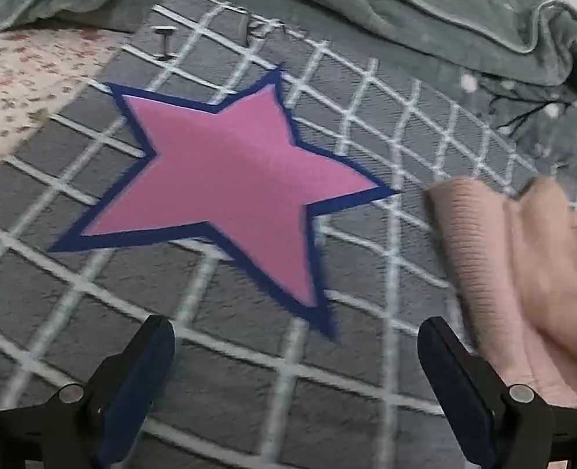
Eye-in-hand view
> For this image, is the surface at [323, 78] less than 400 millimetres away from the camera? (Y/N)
Y
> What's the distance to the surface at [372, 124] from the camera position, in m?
0.257 metres
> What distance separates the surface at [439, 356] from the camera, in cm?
9.3 centimetres
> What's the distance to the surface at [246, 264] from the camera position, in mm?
150 millimetres
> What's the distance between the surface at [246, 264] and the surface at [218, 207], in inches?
1.3 inches
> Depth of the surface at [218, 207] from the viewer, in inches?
6.5 inches
